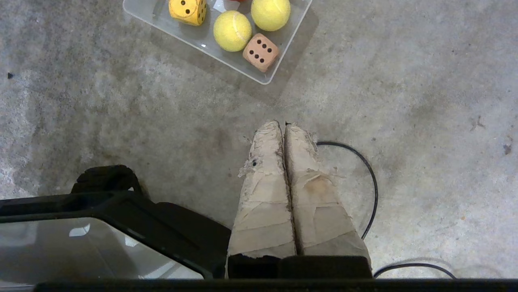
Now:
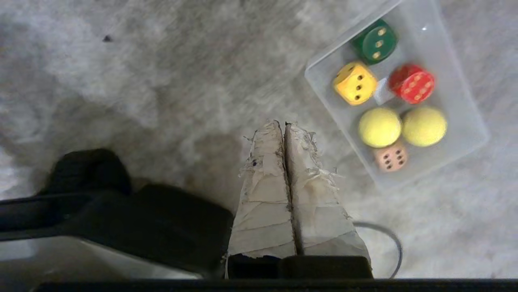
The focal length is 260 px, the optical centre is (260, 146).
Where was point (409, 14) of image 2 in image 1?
out of view
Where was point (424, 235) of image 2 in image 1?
[418, 211]
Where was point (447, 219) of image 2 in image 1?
[436, 188]
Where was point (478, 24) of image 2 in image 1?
out of view
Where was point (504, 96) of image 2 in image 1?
[434, 47]
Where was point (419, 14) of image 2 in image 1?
out of view
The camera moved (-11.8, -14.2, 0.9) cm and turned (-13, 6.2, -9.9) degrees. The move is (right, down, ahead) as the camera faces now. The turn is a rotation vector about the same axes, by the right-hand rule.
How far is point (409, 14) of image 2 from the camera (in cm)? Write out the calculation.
Match in image 1: out of view, so can't triangulate
Estimated depth ~ 38.4 cm
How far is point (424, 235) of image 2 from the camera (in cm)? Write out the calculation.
Match in image 1: (418, 211)
Lens distortion: small
Without the rotation = (418, 211) rotated by (13, -6.2, 9.9) degrees = (369, 170)
Disparity in y = 170 - 235 = -65 px
Pixels from centre = 170 - 146 = 24 px
Depth = (focal length * move down - pixels from centre * move ahead) / disparity = (260 * (-14.2) - 24 * 0.9) / (-65) = (-3692 - 21.6) / (-65) = -3713.6 / (-65) = 57.1 cm
